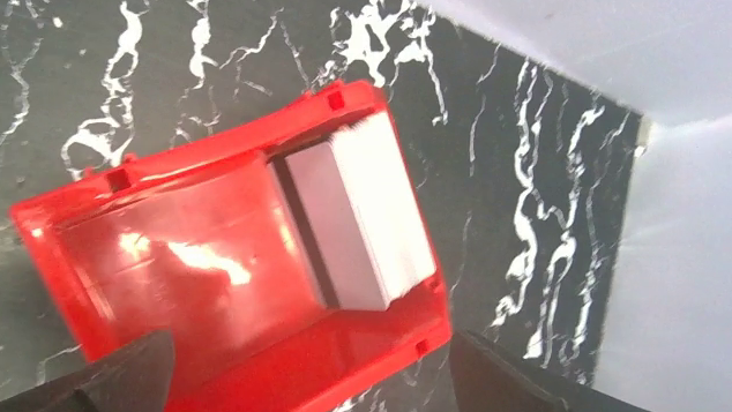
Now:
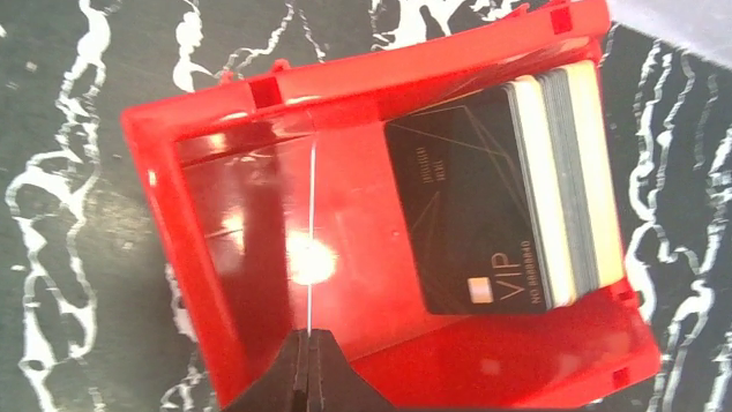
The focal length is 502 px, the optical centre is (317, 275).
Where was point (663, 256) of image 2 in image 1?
[540, 214]
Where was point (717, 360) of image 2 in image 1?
[581, 294]
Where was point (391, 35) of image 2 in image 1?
[346, 43]
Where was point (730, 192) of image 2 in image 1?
[581, 168]
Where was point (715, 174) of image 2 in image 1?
[570, 156]
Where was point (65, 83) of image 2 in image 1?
[108, 67]
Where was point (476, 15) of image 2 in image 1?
[403, 33]
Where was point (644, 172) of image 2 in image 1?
[524, 151]
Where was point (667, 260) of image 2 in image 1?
[543, 217]
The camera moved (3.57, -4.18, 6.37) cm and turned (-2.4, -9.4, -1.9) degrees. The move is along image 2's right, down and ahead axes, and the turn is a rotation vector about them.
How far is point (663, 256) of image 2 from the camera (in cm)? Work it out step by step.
In image 1: (540, 214)
Lens distortion: small
Without the rotation = (540, 214) rotated by (2.4, 9.4, 1.9) degrees = (652, 195)
Shift in y = 195 - 256 = -61 px
Pixels from centre = 195 - 275 = -80 px
Depth = (focal length * move down - pixels from centre * move ahead) / shift = (502 * (-4.18) - (-80) * 6.37) / (-61) = (-2098.36 - (-509.6)) / (-61) = -1588.76 / (-61) = 26.0 cm
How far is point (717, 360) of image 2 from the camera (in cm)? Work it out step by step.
In image 1: (581, 294)
Lens distortion: small
Without the rotation = (581, 294) rotated by (2.4, 9.4, 1.9) degrees = (696, 285)
Shift in y = 285 - 360 = -75 px
Pixels from centre = 285 - 275 = 10 px
Depth = (focal length * move down - pixels from centre * move ahead) / shift = (502 * (-4.18) - 10 * 6.37) / (-75) = (-2098.36 - 63.7) / (-75) = -2162.06 / (-75) = 28.8 cm
